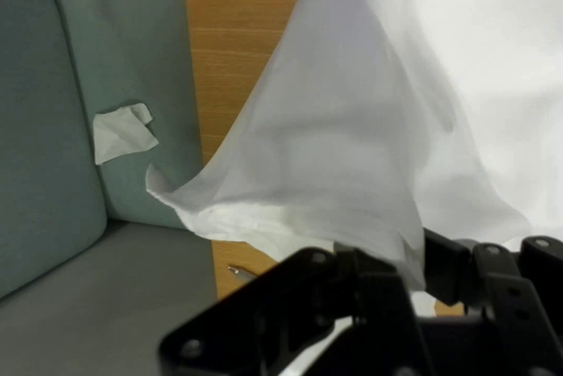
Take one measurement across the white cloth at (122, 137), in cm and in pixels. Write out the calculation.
Actual size ≈ 10.6 cm
Opposite edges: (115, 110), (127, 153)
Size in the image = √((127 - 115)² + (153 - 110)²) = 45 px
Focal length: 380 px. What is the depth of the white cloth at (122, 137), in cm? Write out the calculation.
Depth = focal length × actual size / size in the image = 380 × 10.6 / 45 = 89.5 cm
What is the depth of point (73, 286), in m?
0.895
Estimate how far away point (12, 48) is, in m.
0.741
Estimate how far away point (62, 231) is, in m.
0.935
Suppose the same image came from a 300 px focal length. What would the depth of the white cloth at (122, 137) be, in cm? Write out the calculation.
Depth = focal length × actual size / size in the image = 300 × 10.6 / 45 = 70.7 cm
